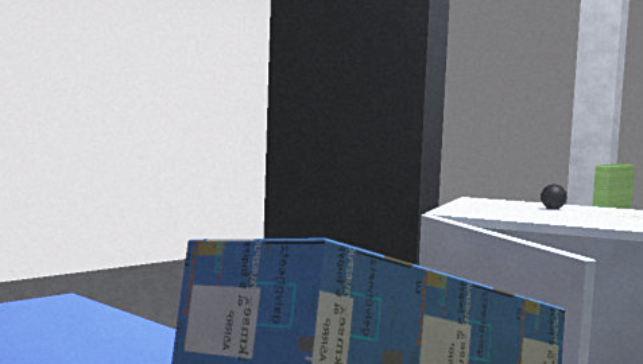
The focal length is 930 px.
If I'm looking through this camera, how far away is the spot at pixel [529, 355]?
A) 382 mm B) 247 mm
A) 382 mm

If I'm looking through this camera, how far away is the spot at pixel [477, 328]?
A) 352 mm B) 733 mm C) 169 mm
A) 352 mm

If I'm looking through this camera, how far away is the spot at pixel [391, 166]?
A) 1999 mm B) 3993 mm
A) 1999 mm

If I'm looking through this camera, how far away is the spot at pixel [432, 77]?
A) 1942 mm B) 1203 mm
A) 1942 mm

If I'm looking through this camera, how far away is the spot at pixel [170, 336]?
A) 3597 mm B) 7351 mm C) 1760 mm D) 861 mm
D) 861 mm

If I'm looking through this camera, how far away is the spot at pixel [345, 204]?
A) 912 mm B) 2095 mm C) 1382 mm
B) 2095 mm

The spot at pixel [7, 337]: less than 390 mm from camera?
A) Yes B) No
B) No

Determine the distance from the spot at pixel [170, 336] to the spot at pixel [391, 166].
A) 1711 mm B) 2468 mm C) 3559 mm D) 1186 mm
D) 1186 mm

